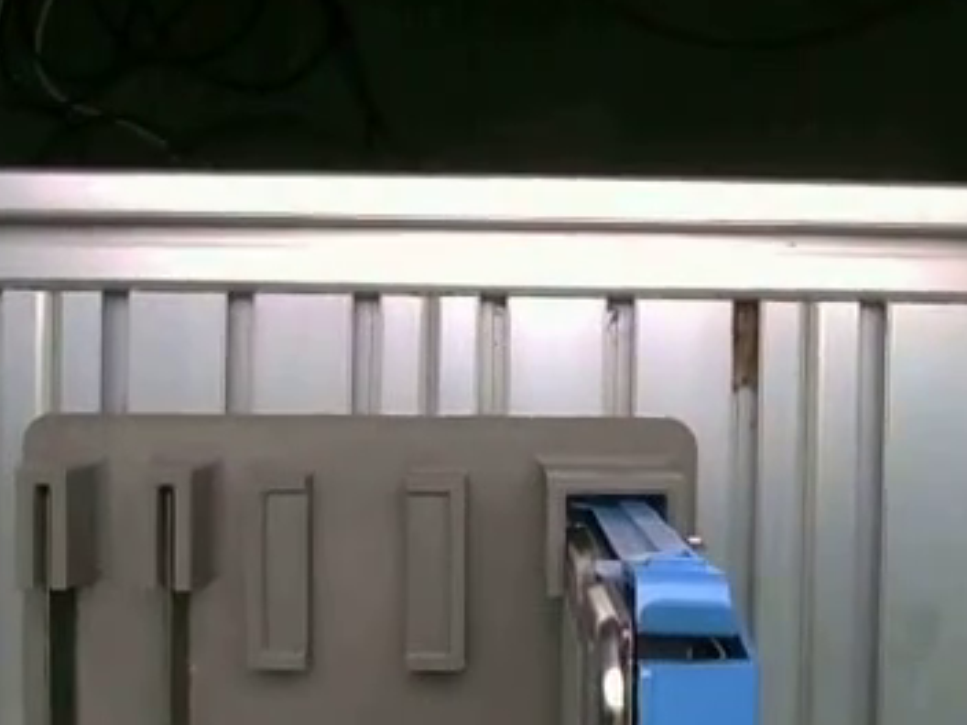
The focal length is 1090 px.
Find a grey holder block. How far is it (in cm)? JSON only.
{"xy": [432, 561], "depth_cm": 32.5}
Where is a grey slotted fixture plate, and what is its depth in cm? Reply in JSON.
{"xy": [273, 597], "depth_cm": 32.4}
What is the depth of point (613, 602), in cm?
20.6
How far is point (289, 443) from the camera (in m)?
0.33
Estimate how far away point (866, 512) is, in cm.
34.4
